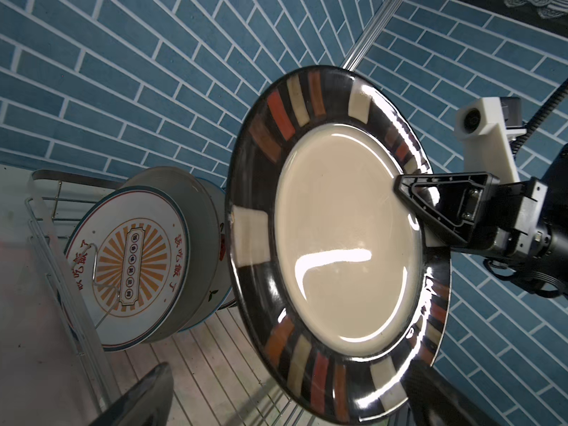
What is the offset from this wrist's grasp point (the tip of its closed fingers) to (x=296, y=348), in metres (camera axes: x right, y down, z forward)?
(0.005, 0.005, 0.024)

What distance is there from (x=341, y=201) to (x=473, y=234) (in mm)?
115

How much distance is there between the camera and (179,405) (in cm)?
28.9

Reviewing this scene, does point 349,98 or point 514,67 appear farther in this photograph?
point 514,67

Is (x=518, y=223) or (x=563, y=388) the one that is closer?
(x=518, y=223)

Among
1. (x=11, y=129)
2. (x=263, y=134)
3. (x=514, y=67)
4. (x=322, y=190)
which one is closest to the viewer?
(x=263, y=134)

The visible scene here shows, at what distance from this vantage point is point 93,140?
493mm

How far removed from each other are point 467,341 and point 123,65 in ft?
3.043

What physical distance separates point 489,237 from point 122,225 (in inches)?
15.31

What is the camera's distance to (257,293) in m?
0.103

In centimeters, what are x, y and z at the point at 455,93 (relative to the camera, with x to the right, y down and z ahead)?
(45.1, -28.9, 64.1)

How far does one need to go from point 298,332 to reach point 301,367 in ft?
0.051

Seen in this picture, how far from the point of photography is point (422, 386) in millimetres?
74

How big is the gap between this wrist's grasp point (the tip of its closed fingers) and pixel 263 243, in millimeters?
52

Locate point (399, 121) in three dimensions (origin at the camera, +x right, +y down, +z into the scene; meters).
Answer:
(0.094, -0.069, 0.198)

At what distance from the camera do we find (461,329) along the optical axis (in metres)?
0.571

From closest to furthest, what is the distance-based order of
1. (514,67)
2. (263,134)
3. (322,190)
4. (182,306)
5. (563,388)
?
1. (263,134)
2. (322,190)
3. (182,306)
4. (563,388)
5. (514,67)

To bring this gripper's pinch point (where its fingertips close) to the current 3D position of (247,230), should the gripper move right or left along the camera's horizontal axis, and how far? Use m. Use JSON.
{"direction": "left", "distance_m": 0.017}

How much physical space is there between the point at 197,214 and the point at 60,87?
14.09 inches

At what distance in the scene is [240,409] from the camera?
33.1cm

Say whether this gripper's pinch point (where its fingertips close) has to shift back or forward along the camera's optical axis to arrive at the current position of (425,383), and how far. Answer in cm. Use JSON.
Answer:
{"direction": "back", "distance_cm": 1.7}

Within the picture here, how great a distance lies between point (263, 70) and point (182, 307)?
0.574 m

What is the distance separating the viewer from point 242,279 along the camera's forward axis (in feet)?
0.324

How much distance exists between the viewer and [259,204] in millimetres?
117

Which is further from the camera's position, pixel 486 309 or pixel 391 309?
pixel 486 309

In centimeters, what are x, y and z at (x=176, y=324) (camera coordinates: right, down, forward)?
(-11.8, 11.5, 25.7)

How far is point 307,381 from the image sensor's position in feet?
0.366
